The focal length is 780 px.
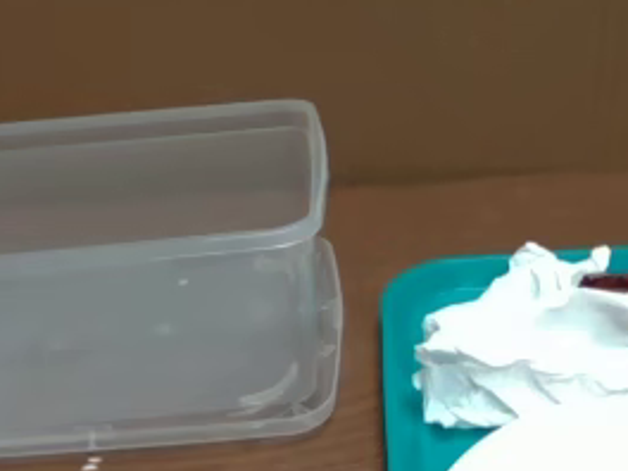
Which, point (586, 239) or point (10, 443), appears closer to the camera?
point (10, 443)

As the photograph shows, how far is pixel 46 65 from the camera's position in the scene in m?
0.605

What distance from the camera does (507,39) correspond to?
56.3 cm

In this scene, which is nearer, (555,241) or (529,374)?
(529,374)

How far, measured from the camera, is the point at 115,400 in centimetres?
36.6

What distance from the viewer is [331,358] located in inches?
15.82

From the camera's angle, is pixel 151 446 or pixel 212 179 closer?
pixel 151 446

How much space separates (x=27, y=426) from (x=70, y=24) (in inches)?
12.99

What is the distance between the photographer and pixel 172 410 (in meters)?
0.367

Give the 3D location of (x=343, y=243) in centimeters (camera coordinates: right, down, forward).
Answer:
(2.1, 0.6, 53.4)

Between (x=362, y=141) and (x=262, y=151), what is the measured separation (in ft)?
0.491

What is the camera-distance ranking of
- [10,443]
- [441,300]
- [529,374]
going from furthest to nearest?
1. [441,300]
2. [10,443]
3. [529,374]

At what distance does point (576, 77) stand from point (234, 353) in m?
0.363

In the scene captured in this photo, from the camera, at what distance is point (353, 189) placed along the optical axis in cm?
61.9

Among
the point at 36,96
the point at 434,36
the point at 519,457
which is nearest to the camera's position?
the point at 519,457

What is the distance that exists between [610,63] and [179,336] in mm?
395

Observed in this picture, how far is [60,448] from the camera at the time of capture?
1.195 feet

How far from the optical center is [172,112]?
1.562ft

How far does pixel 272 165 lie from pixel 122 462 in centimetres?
20.5

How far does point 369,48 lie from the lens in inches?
22.56

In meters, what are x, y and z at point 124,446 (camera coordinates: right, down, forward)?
(-0.088, 0.099, 0.363)

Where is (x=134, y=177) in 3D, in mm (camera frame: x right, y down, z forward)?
(-111, -36, 494)

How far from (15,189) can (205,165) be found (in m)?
0.122
